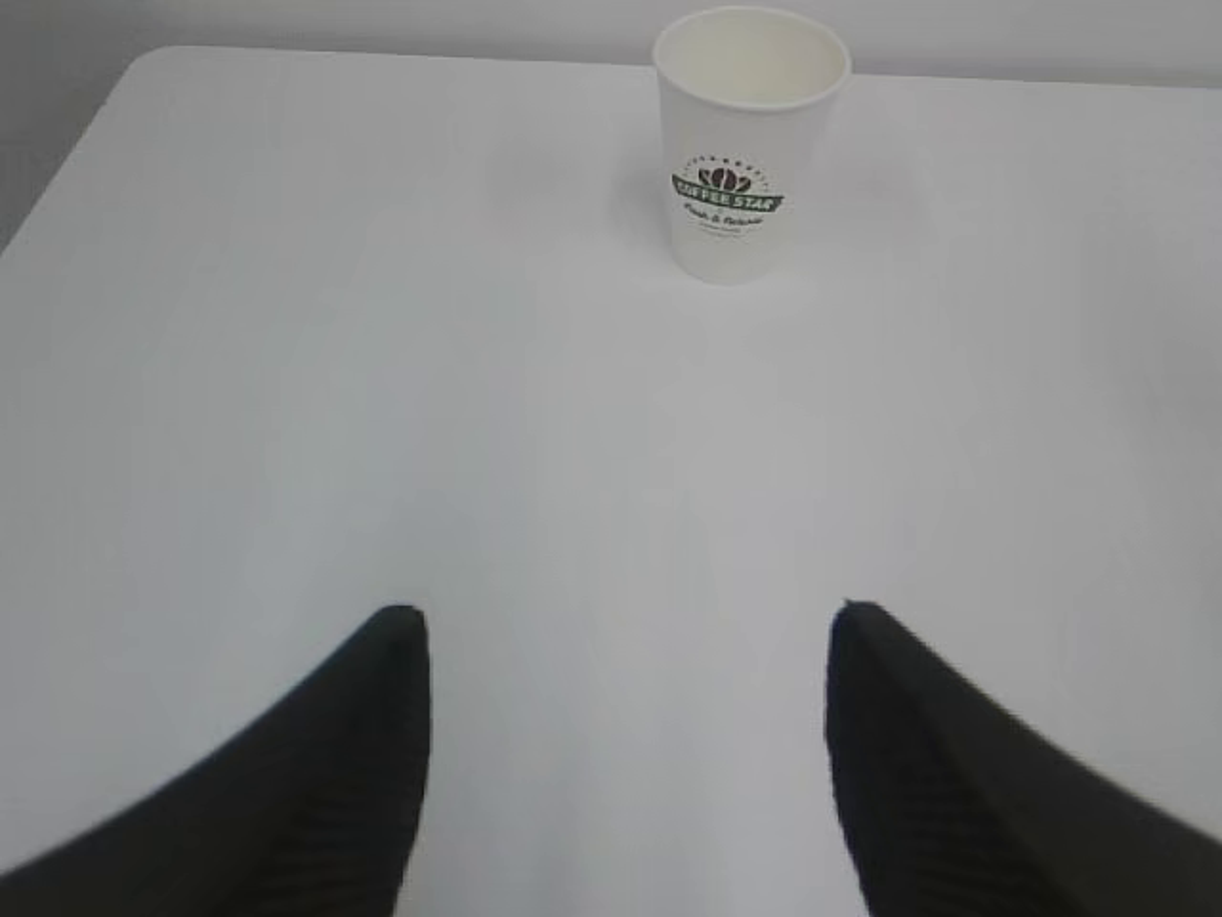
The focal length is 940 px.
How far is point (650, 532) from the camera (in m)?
0.405
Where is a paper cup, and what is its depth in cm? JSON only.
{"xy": [749, 144], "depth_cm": 42.8}
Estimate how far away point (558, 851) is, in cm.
32.2
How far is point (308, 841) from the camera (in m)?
0.078
